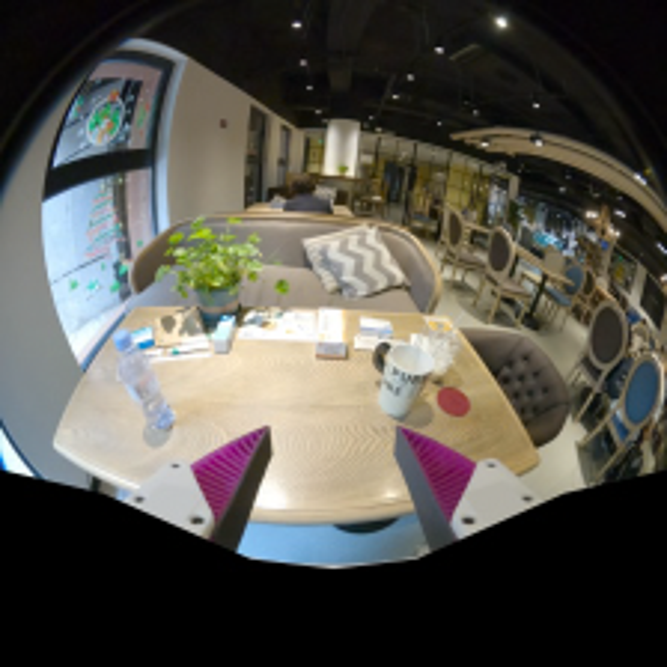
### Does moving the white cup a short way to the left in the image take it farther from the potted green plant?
no

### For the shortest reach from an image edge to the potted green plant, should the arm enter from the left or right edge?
left

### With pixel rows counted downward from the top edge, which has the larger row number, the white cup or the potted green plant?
the white cup

